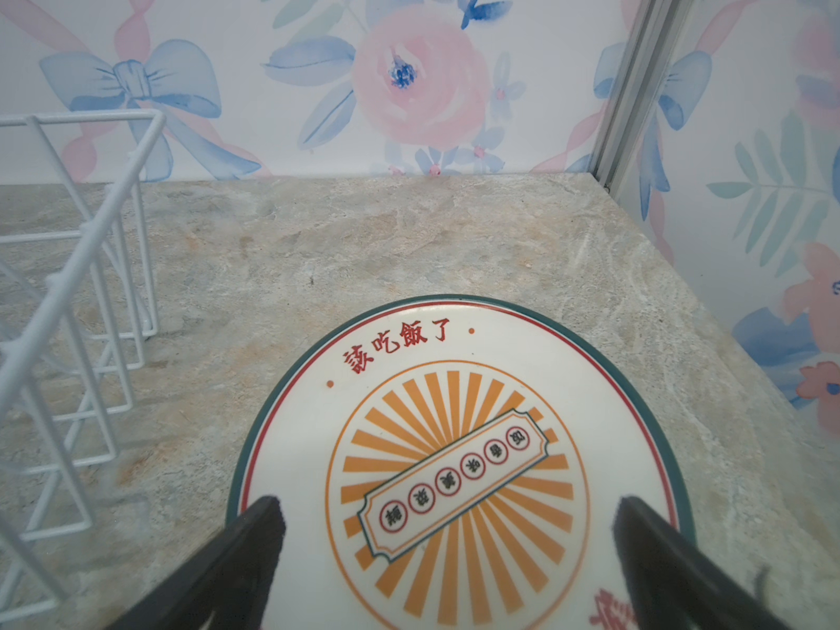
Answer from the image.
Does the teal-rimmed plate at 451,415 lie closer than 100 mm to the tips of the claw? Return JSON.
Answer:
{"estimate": true}
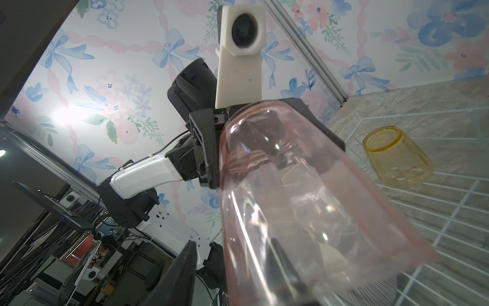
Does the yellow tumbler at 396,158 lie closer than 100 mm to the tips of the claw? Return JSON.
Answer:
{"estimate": false}
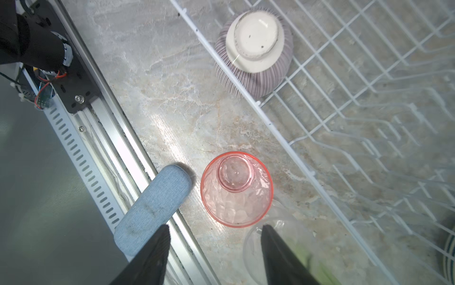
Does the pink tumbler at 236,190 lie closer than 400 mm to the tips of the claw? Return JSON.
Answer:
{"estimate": true}
